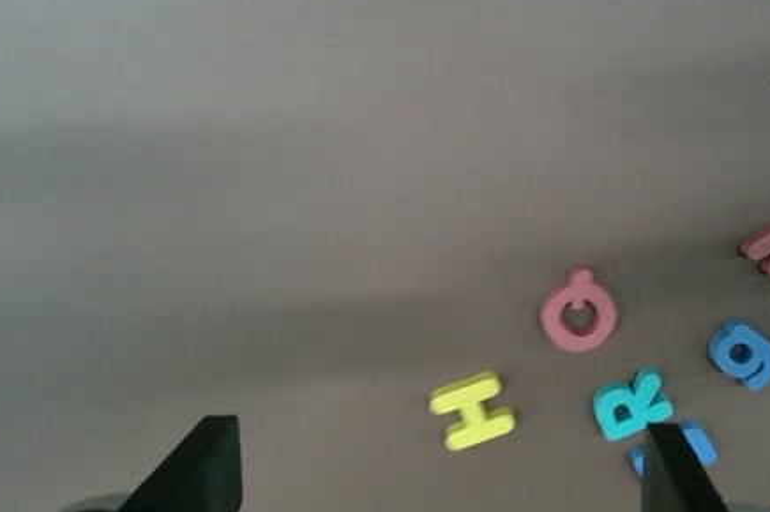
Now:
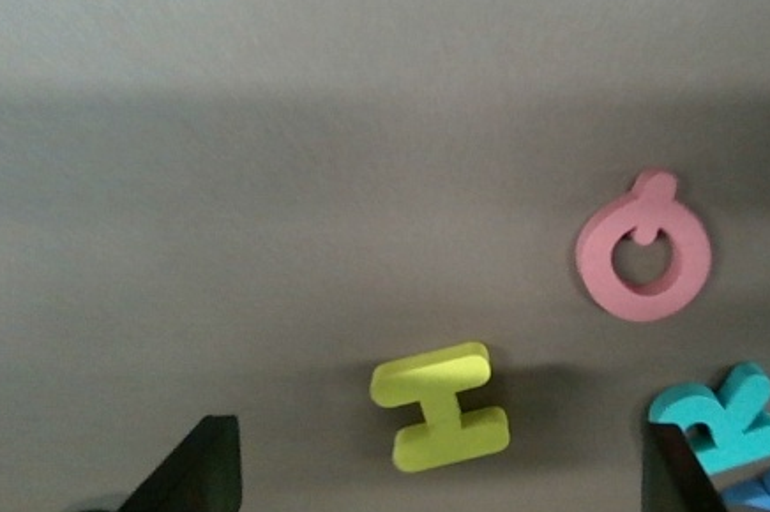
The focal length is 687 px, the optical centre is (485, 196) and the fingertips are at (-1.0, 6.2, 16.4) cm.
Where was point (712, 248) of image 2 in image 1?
[616, 306]
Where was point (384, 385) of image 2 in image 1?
[438, 401]
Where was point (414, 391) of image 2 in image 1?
[455, 403]
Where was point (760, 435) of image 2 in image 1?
[657, 408]
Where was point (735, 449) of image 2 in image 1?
[644, 417]
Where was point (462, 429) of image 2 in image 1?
[485, 422]
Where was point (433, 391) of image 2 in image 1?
[467, 401]
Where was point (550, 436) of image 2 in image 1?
[536, 422]
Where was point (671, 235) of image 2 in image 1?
[593, 302]
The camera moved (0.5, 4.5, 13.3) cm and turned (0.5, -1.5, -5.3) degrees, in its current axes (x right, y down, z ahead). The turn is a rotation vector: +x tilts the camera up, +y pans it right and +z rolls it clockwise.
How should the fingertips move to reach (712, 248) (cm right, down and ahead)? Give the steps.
Same point in image 1: (616, 306)
Lens distortion: small
With the camera's turn undone = (616, 306) rotated by (-0.5, 1.5, 5.3) degrees = (624, 325)
Disparity in x = 624 - 712 = -88 px
Pixels from centre = 624 - 485 = 139 px
Depth = (focal length * move right - pixels from centre * move ahead) / disparity = (687 * 0.5 - 139 * 13.3) / (-88) = (343.5 - 1848.7) / (-88) = -1505.2 / (-88) = 17.1 cm
Right of the camera = (x - centre x) * depth / focal length = (712 - 485) * 17.1 / 687 = 5.7 cm
Down from the camera = (y - centre y) * depth / focal length = (248 - 196) * 17.1 / 687 = 1.3 cm
Offset = (right, down, depth) - fingertips = (5.7, 1.3, 17.1) - (-1.0, 6.2, 16.4) = (6.7, -4.9, 0.7) cm
Would closing now pinch that exact spot? no
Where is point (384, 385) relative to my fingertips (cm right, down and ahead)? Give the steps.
Same point in image 1: (438, 401)
Lens distortion: small
With the camera's turn undone = (438, 401) rotated by (-0.5, 1.5, 5.3) degrees = (437, 403)
Disparity in x = 437 - 384 = 53 px
Pixels from centre = 437 - 485 = -48 px
Depth = (focal length * move right - pixels from centre * move ahead) / disparity = (687 * 0.5 - (-48) * 13.3) / 53 = (343.5 - (-638.4)) / 53 = 981.9 / 53 = 18.5 cm
Right of the camera = (x - centre x) * depth / focal length = (384 - 485) * 18.5 / 687 = -2.7 cm
Down from the camera = (y - centre y) * depth / focal length = (385 - 196) * 18.5 / 687 = 5.1 cm
Offset = (right, down, depth) - fingertips = (-2.7, 5.1, 18.5) - (-1.0, 6.2, 16.4) = (-1.7, -1.1, 2.1) cm
Would closing now pinch that exact spot? no
